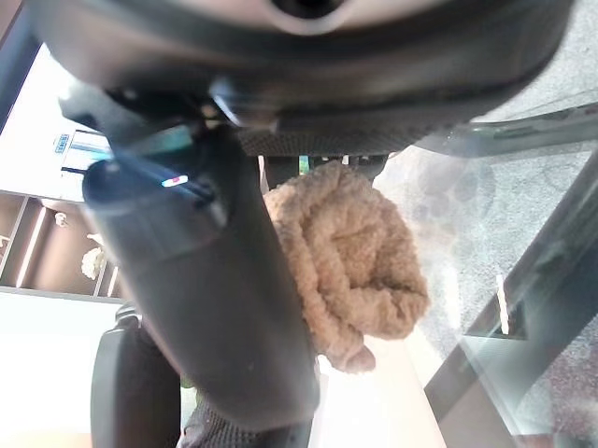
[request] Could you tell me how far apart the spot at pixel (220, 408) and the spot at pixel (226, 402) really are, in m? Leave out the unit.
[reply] 0.004
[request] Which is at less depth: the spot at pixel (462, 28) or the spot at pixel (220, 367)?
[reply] spot at pixel (462, 28)
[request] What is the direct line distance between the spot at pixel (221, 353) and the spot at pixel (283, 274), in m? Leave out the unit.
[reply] 0.026
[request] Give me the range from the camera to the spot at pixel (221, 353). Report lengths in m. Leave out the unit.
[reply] 0.075
